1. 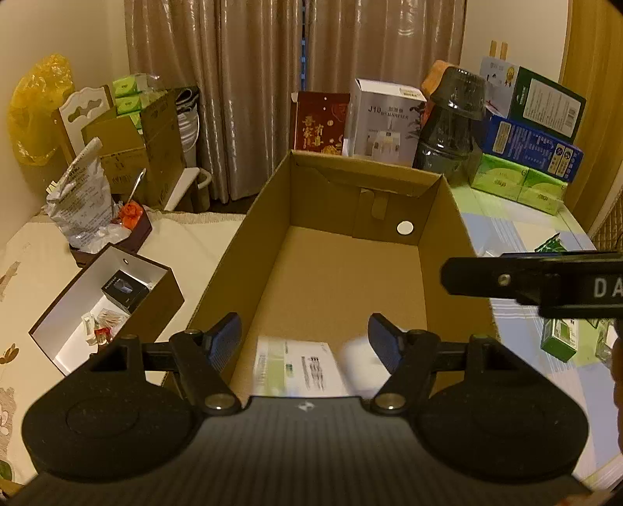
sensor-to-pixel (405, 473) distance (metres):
0.04
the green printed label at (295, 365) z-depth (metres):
0.23
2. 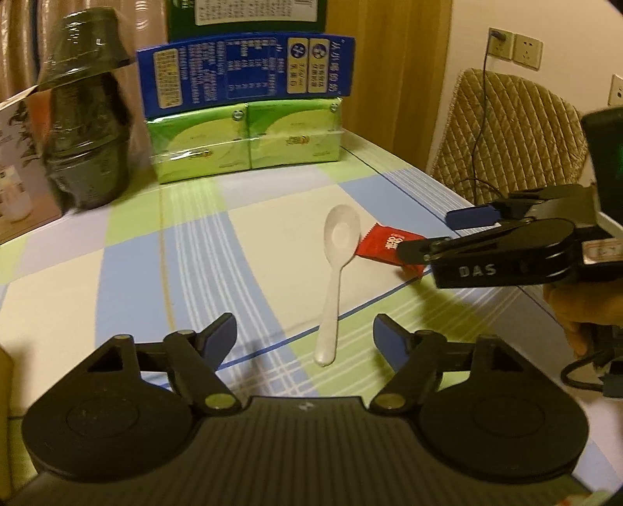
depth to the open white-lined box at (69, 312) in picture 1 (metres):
0.52
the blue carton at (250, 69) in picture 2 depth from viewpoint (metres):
0.30
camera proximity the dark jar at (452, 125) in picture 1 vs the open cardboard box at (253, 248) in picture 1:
open cardboard box
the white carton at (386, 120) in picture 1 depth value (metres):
0.51
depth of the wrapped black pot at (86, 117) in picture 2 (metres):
0.24
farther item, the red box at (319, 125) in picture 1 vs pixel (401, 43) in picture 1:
pixel (401, 43) in picture 1
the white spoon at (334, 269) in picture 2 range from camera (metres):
0.25
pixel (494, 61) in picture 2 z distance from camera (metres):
0.55
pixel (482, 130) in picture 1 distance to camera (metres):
0.51
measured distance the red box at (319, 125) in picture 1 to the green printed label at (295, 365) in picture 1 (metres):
0.45
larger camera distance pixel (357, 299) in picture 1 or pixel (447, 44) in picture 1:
pixel (447, 44) in picture 1
